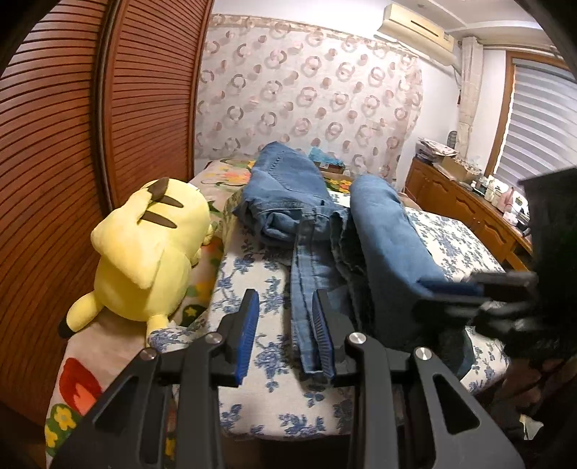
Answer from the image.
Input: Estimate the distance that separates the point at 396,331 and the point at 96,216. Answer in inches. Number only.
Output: 29.4
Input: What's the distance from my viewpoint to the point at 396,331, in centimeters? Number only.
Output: 14.5
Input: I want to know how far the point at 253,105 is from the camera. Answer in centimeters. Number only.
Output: 177.0
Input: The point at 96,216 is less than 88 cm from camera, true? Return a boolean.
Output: True
